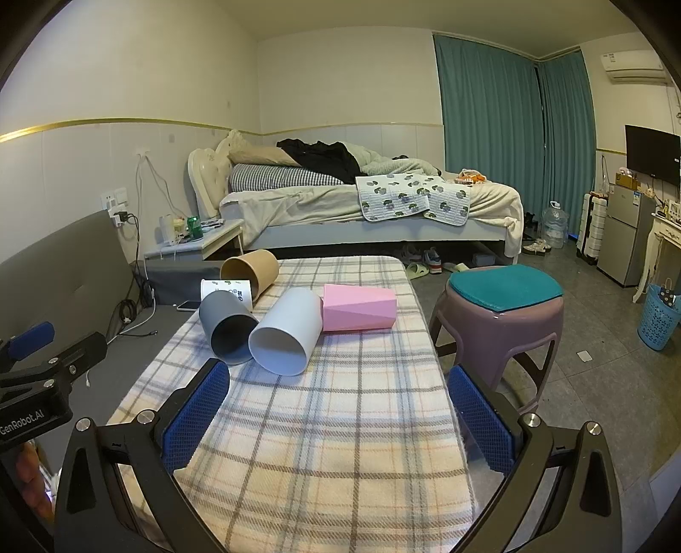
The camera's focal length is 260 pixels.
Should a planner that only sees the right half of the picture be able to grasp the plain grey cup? no
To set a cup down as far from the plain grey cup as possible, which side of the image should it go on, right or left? right
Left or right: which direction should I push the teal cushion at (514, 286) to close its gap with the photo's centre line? left
